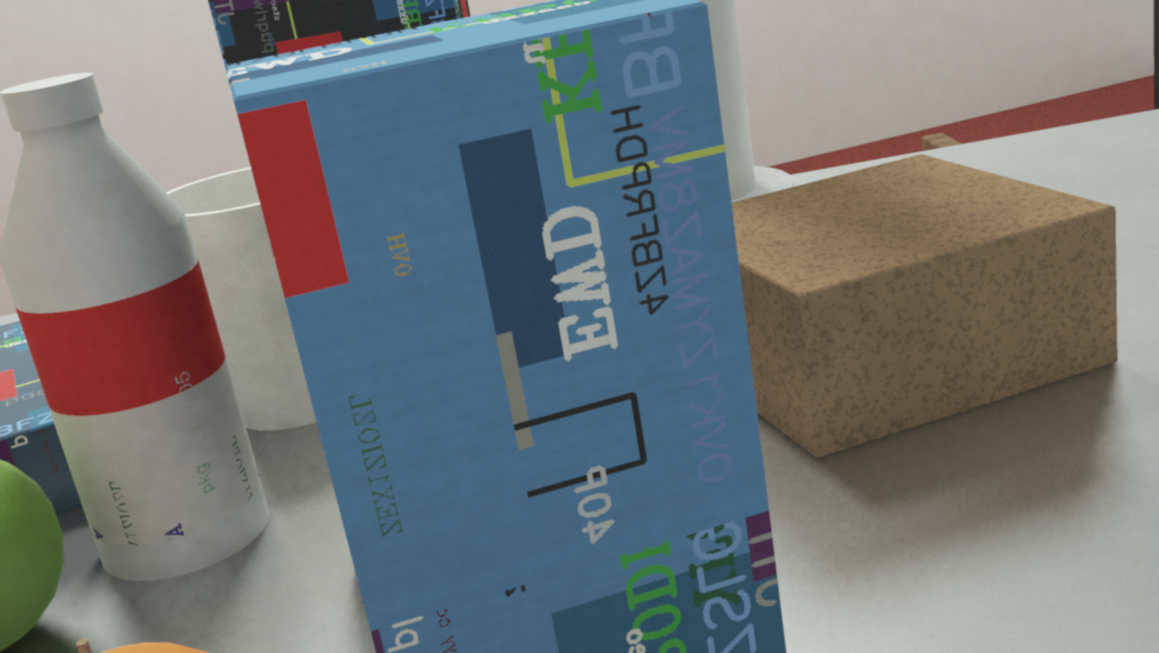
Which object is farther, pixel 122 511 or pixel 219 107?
pixel 219 107

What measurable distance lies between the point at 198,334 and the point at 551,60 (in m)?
0.229

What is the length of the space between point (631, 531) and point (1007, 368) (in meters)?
0.231

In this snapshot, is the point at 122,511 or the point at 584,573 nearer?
the point at 584,573

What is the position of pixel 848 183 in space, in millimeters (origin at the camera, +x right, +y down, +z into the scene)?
(120, -64, 556)

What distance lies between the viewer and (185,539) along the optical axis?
0.449 metres

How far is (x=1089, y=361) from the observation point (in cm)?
48.7

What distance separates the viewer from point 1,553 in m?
0.396

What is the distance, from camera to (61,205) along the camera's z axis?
0.413 metres

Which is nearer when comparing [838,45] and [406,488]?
[406,488]

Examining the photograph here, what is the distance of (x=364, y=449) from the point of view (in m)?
0.276

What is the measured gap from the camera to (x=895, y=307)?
0.449m

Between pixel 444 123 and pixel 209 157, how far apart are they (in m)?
3.623

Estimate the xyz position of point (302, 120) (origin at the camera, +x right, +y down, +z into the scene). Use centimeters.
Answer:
(-5.6, -4.2, 25.2)

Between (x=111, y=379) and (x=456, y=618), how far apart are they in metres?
0.191

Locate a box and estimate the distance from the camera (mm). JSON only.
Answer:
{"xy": [918, 296], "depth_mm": 451}

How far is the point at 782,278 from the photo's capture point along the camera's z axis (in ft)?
1.486

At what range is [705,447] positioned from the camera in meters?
0.301
